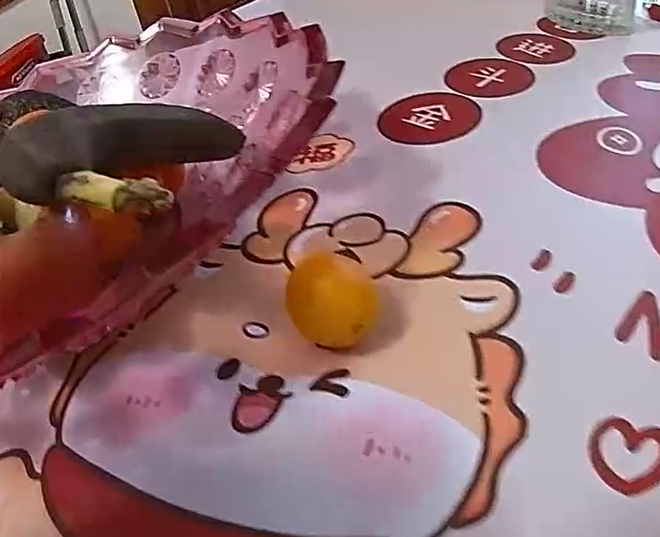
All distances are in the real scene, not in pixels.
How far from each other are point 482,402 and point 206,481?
0.317 ft

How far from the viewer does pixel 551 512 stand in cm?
15.0

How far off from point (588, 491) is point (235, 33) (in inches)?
11.05

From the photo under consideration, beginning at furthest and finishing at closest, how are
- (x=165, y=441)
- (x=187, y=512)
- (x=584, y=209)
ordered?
(x=584, y=209), (x=165, y=441), (x=187, y=512)

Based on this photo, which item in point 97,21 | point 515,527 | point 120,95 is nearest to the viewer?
point 515,527

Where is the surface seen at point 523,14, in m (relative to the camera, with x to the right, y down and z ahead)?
(0.154, -0.226, 0.435)

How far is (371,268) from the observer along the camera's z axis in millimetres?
234

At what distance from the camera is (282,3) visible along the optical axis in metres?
0.526

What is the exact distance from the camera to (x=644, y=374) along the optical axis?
0.179 meters

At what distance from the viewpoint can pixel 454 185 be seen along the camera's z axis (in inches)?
10.55

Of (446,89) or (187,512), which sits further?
(446,89)

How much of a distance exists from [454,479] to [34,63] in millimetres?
1327

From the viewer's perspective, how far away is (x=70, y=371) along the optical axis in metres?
0.225

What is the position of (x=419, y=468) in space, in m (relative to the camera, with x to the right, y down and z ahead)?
(0.028, 0.062, 0.168)

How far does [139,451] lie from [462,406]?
0.380 ft

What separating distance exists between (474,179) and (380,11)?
0.880 ft

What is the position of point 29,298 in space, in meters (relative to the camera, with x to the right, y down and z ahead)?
(-0.105, 0.005, 0.182)

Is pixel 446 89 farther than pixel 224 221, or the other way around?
pixel 446 89

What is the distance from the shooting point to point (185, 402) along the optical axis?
0.664 feet

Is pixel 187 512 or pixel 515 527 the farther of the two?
pixel 187 512

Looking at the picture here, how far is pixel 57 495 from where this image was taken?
0.183 meters

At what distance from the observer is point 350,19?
1.501 ft

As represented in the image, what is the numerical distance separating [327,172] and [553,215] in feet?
0.370
